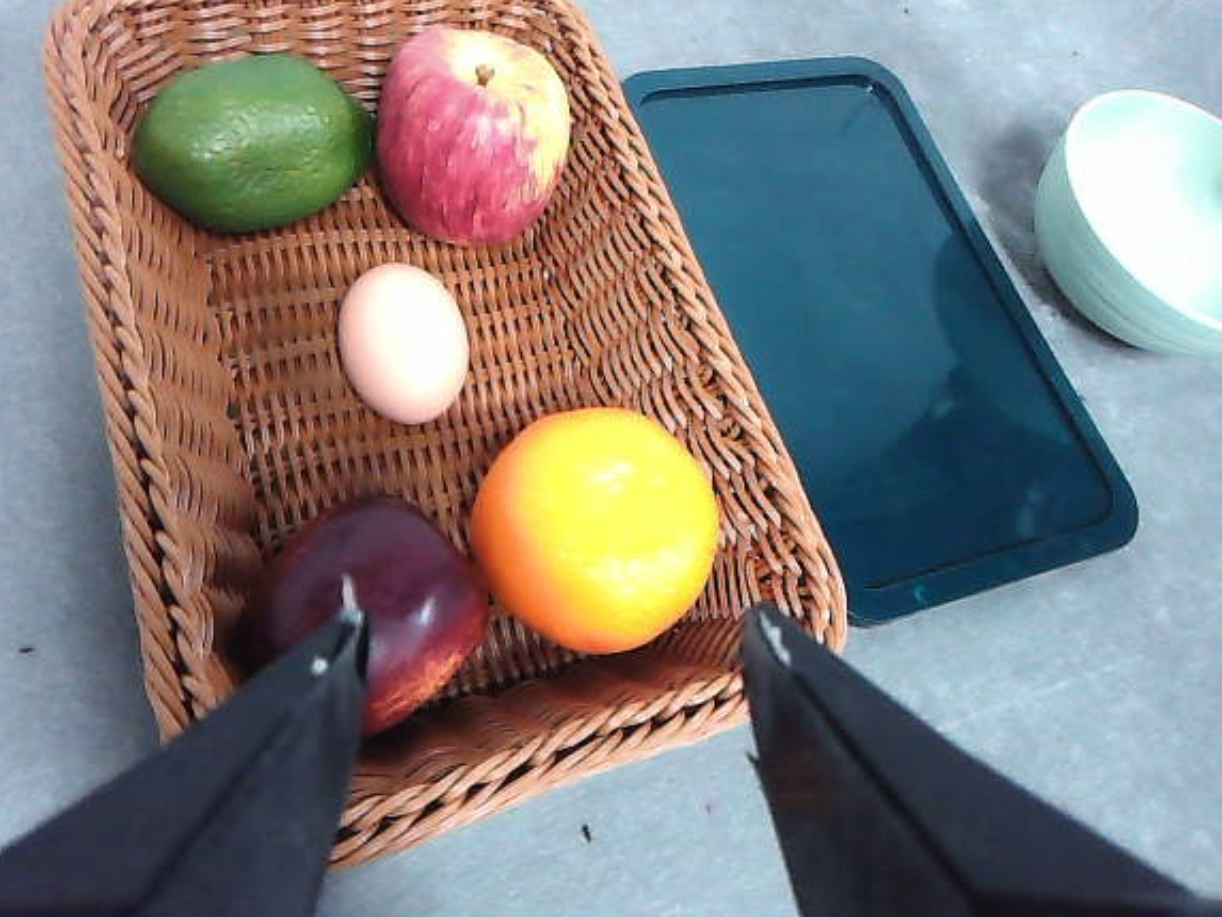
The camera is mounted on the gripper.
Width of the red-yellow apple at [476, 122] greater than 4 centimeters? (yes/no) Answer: Yes
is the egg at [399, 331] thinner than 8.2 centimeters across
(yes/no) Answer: Yes
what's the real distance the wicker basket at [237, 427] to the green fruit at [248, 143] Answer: 9.5 centimeters
